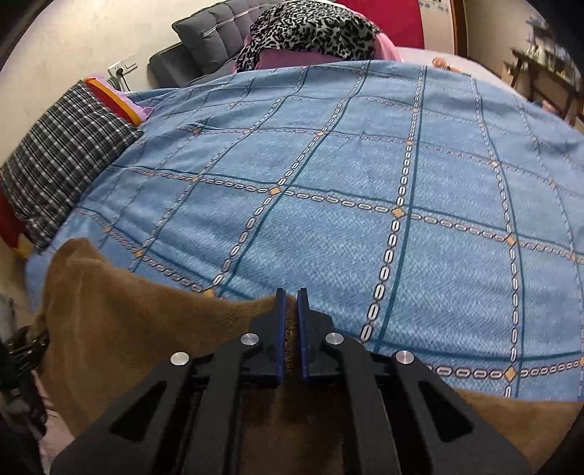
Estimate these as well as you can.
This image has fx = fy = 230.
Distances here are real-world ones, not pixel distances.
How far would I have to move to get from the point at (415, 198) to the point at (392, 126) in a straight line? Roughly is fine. 15 centimetres
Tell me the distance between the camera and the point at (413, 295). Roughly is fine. 15 centimetres
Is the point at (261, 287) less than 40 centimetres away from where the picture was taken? yes
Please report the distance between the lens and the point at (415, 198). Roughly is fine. 20 centimetres
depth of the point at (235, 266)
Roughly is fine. 20 centimetres
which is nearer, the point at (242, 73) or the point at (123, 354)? the point at (123, 354)
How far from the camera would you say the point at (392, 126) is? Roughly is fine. 28 centimetres
